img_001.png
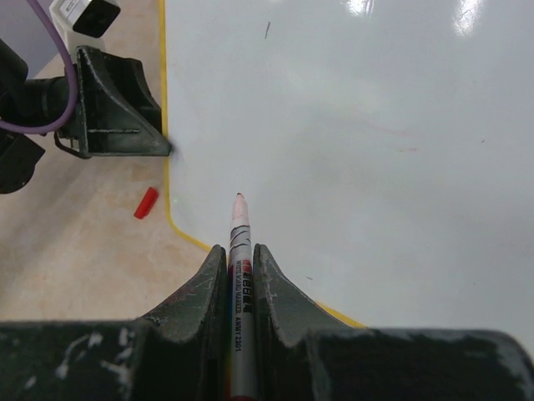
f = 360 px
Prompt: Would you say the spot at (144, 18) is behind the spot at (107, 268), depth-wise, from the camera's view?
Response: yes

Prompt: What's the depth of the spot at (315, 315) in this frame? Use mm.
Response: 78

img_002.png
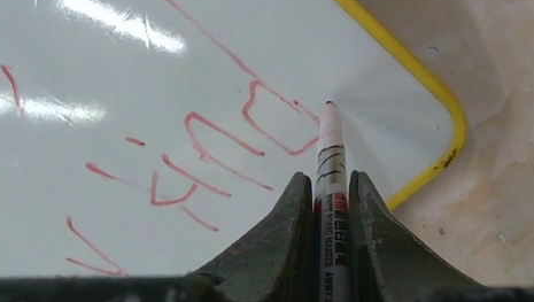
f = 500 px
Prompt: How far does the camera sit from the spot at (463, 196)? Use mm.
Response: 242

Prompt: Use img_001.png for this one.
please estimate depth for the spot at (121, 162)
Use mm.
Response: 489

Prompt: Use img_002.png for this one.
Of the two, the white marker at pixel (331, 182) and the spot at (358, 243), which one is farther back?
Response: white marker at pixel (331, 182)

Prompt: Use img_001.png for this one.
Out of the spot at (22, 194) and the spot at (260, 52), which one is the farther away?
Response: spot at (22, 194)

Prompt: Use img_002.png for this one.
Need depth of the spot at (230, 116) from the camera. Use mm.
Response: 221

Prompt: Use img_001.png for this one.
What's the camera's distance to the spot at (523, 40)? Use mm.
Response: 186

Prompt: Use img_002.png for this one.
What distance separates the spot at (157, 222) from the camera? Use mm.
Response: 260

